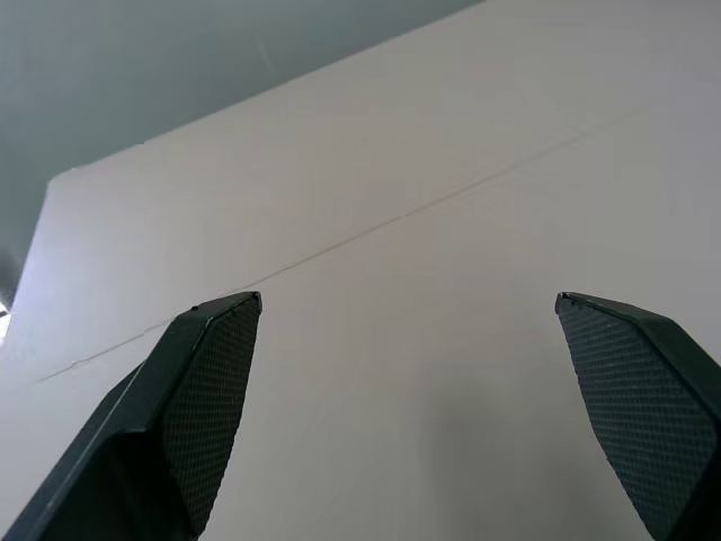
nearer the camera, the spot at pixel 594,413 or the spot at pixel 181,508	The spot at pixel 181,508.
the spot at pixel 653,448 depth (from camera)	0.069 m.
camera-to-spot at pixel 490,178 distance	0.400 m.
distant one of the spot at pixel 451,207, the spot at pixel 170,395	The spot at pixel 451,207.
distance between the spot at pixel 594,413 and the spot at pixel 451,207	0.312 m.
